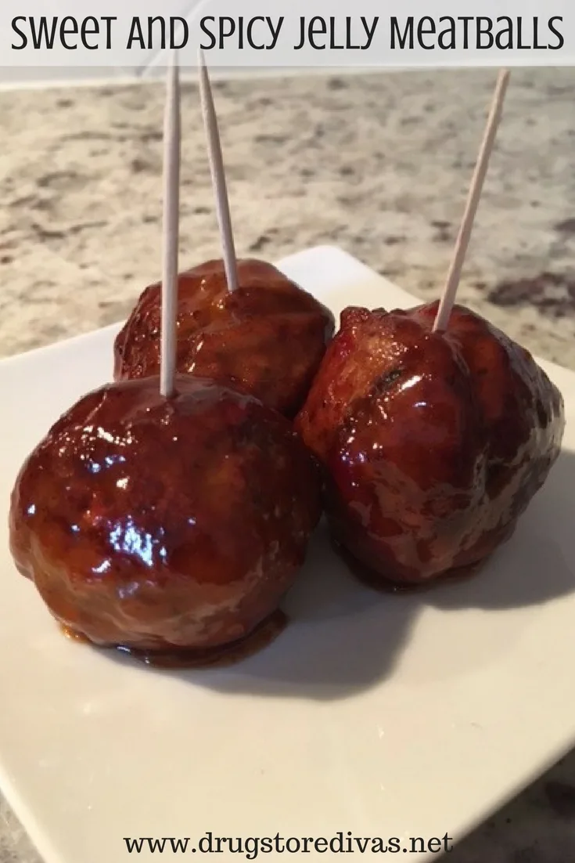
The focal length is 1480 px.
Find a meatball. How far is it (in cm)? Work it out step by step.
Pixel: (165, 516)
Edge pixels: (12, 544), (320, 488)
Size in the image = sqrt((320 - 12)^2 + (544 - 488)^2) = 313 px
Actual size: about 4.1 cm
Depth = focal length * actual size / size in the image = 1480 * 4.1 / 313 = 19.4 cm
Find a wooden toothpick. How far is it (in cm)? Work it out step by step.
Pixel: (170, 233)
Edge pixels: (167, 396), (172, 54)
Size in the image = sqrt((172 - 167)^2 + (396 - 54)^2) = 342 px
Actual size: about 4.3 cm
Depth = focal length * actual size / size in the image = 1480 * 4.3 / 342 = 18.6 cm
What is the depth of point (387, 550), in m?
0.21
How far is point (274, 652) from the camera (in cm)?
20.5
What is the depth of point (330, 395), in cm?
21.1
